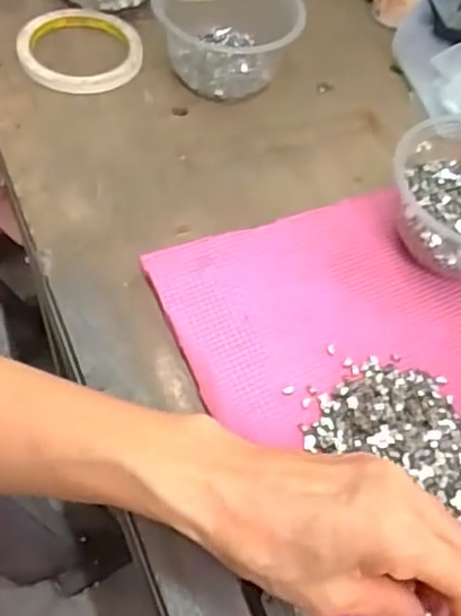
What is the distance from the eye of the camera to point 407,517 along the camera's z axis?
0.264m

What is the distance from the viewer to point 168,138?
494mm

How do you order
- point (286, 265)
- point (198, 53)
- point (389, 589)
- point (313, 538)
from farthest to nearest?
point (198, 53)
point (286, 265)
point (389, 589)
point (313, 538)

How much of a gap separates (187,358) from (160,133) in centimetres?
19.9

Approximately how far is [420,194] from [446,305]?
75 millimetres

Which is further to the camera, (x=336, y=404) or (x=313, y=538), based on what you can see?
(x=336, y=404)

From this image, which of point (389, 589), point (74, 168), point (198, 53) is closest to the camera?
point (389, 589)

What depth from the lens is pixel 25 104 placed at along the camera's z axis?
0.496 metres

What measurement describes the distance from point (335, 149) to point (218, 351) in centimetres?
21.1

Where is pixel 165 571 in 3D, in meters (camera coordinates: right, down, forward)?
(-0.033, 0.132, 0.331)

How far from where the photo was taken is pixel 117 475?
27.7cm

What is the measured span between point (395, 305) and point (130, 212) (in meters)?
0.190

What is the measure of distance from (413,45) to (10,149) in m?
0.364

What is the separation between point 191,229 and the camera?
1.472 feet

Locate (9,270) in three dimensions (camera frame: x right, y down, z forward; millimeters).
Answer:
(-438, -75, 1307)

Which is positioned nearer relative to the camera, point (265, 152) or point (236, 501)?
point (236, 501)

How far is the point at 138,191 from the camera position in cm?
46.2

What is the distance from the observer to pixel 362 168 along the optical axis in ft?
1.634

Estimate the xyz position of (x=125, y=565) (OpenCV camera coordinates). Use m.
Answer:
(-0.162, 0.398, 1.021)

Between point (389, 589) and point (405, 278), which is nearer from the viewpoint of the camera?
point (389, 589)

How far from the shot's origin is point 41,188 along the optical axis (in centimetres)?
45.3

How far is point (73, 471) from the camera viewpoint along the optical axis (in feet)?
0.920

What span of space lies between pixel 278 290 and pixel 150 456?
0.544 ft
